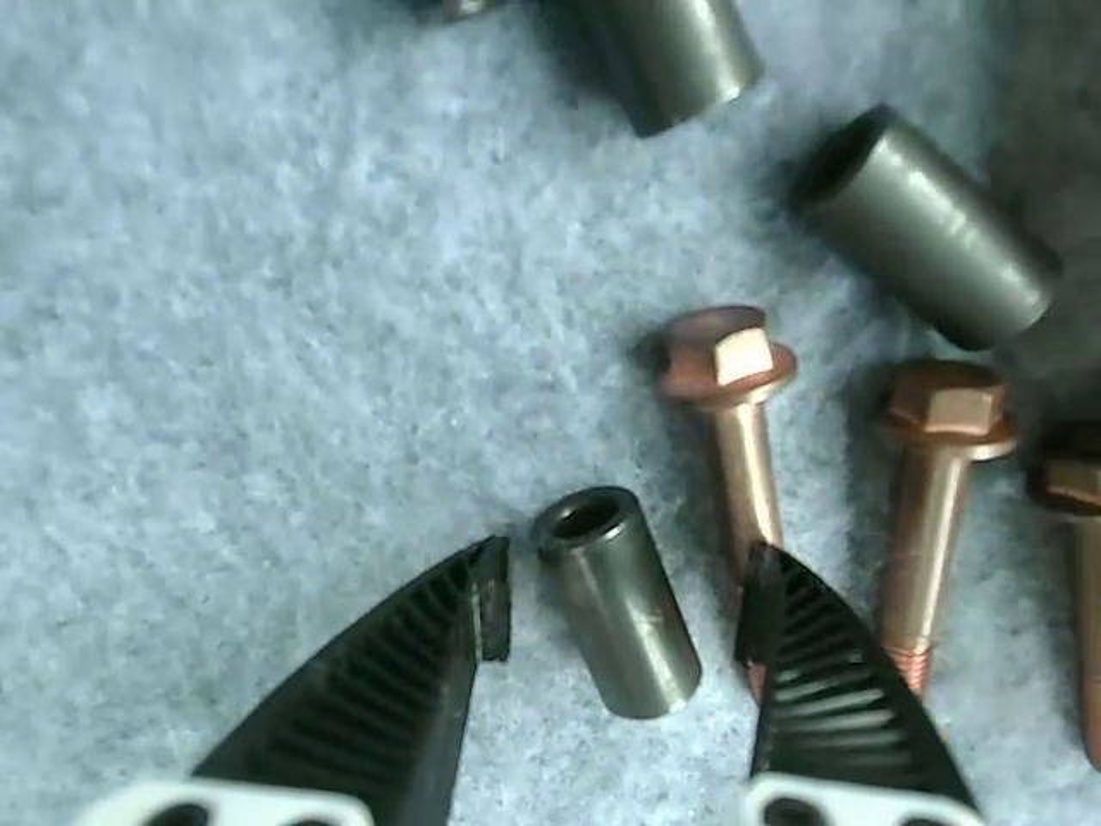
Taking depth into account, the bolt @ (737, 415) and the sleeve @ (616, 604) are 3.2 cm apart.
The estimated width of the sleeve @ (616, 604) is 1.6 cm.
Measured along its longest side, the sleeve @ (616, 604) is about 3.6 cm.
